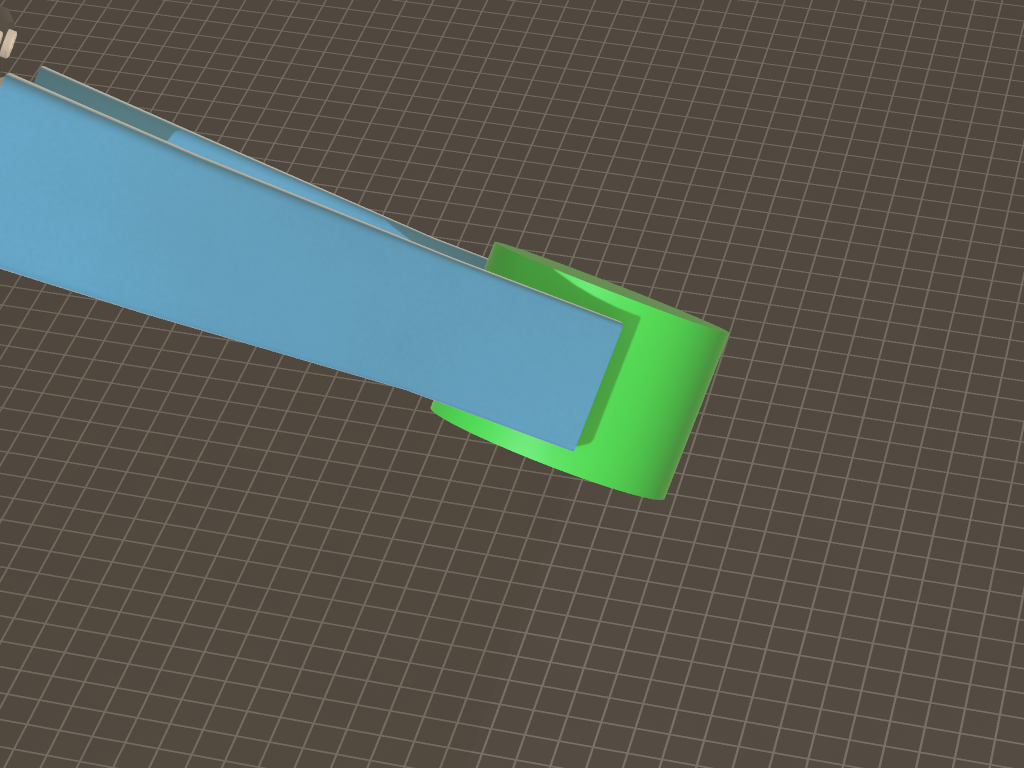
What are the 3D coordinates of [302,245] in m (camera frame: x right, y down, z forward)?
(-0.032, -0.021, 0.476)

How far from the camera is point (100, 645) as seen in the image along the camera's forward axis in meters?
1.785

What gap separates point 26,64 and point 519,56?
0.359m

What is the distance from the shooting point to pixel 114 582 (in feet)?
5.987

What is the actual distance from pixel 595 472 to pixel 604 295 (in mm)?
29

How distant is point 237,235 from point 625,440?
7.6 cm

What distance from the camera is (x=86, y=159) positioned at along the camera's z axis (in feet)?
1.515

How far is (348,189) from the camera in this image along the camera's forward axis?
212.2 centimetres

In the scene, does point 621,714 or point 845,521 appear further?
point 845,521

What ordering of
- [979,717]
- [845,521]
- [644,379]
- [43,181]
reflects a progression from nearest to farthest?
[43,181]
[644,379]
[979,717]
[845,521]

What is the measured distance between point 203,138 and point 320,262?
3.14 inches

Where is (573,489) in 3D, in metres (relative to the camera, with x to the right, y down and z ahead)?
(0.038, 0.064, 1.881)

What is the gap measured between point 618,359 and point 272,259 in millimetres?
62

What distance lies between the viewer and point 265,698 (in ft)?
5.740

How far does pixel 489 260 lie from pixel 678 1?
180.3cm

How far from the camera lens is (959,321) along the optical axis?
2000 millimetres

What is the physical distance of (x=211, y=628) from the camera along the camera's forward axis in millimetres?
1794

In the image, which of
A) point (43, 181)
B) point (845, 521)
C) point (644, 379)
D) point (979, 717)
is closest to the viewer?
point (43, 181)

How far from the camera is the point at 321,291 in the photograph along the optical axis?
0.480m

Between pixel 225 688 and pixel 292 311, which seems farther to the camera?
pixel 225 688

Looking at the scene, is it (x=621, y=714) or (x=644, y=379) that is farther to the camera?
(x=621, y=714)

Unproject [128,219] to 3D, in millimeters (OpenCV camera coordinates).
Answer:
(-58, -25, 464)

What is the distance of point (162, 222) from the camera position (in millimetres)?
465
